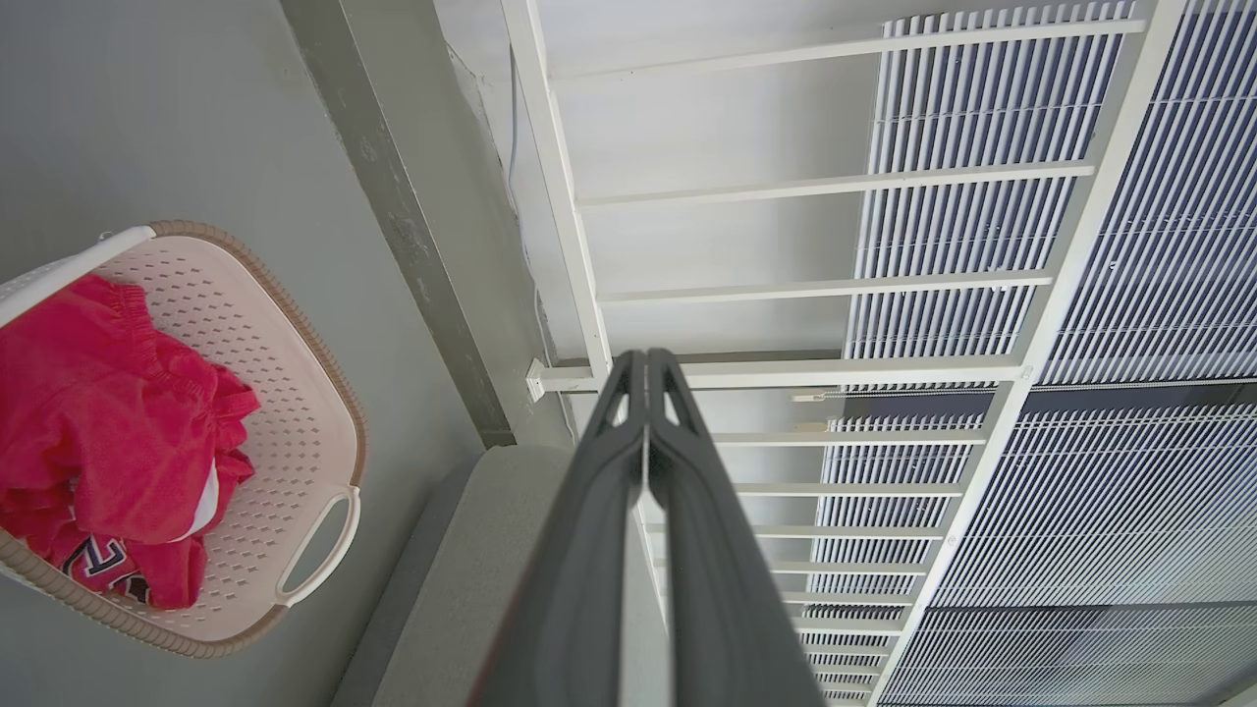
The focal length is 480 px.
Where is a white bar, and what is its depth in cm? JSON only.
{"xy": [1075, 168], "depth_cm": 65.8}
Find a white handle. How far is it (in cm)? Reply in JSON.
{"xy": [286, 597], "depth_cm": 36.4}
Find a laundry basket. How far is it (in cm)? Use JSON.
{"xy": [220, 305], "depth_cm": 37.5}
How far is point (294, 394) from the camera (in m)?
0.44
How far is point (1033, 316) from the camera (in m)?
0.82
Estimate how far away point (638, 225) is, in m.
1.05
